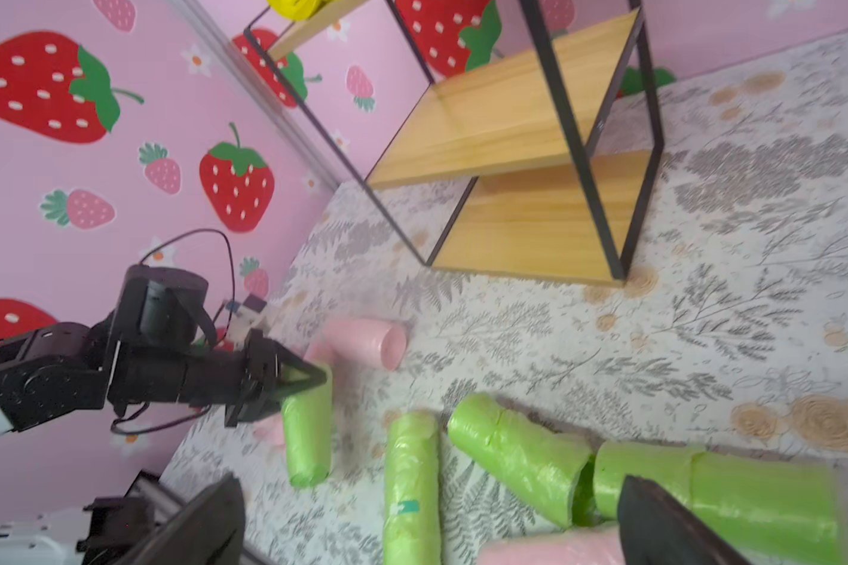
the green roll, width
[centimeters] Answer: 5.6 centimetres
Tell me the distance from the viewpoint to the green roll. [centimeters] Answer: 44.4 centimetres
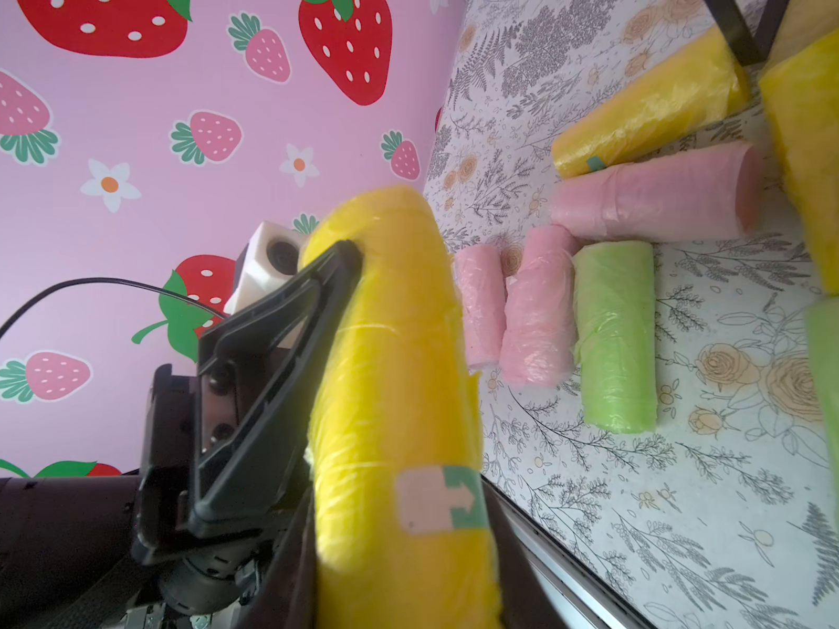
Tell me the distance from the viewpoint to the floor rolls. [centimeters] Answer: 26.9 centimetres
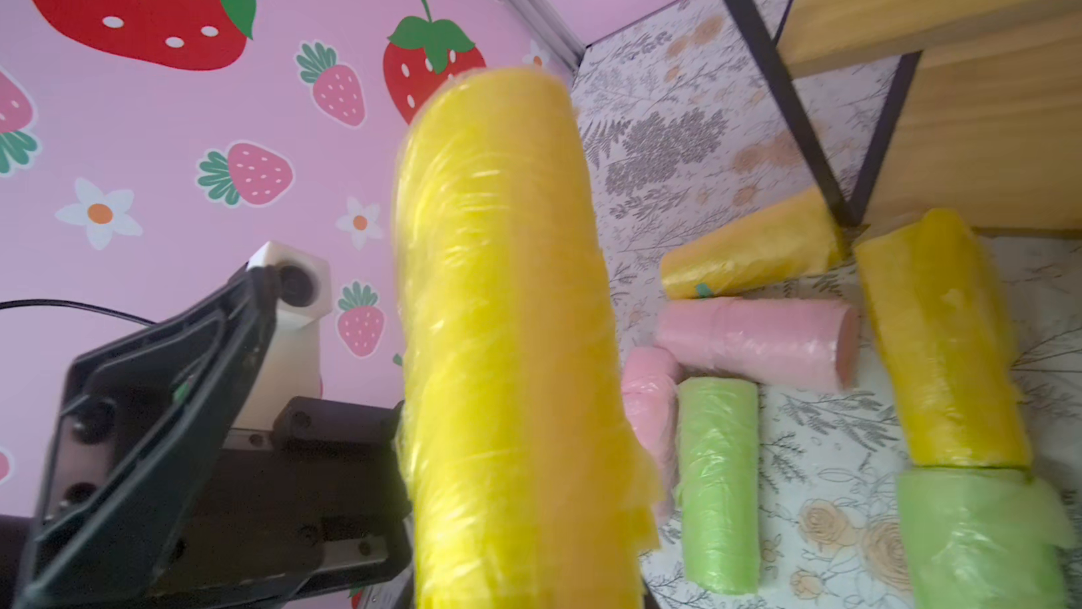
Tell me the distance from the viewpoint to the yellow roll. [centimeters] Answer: 35.5 centimetres
